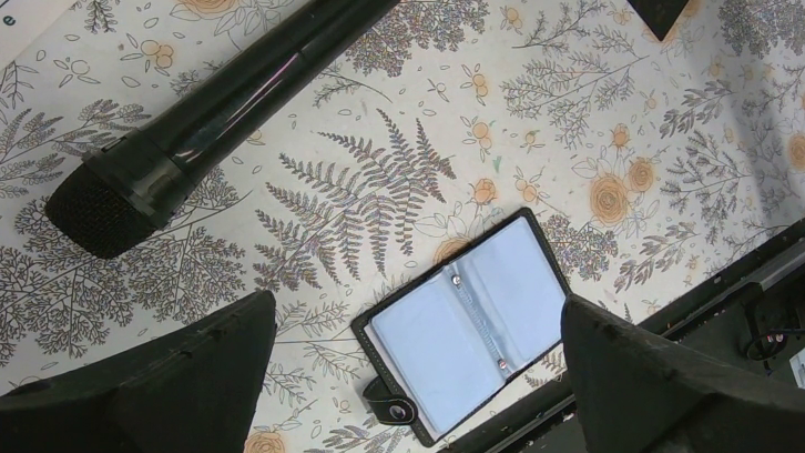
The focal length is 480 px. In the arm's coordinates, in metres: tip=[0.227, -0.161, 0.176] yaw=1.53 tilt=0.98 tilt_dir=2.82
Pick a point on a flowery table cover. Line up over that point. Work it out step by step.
Flowery table cover: pixel (508, 101)
Spot straight below the gripper: (319, 284)
Gap right in the picture ≈ 0.137 m
Gap up in the picture ≈ 0.135 m
Picture right, in the arm's axes = (cos(yaw), sin(yaw)) = (cos(1.53), sin(1.53)) = (0.041, 0.999)
Picture up, in the arm's axes = (-sin(yaw), cos(yaw)) = (-0.999, 0.041)
Move = gap right × picture right + gap up × picture up = 0.137 × (0.041, 0.999) + 0.135 × (-0.999, 0.041) = (-0.129, 0.142) m
New position = tip + move = (0.227, -0.161) + (-0.129, 0.142) = (0.098, -0.019) m
Distance to move = √((-0.129)² + 0.142²) = 0.192 m
Lined up before moving (within 0.02 m)? 0.192 ≥ 0.02, so no
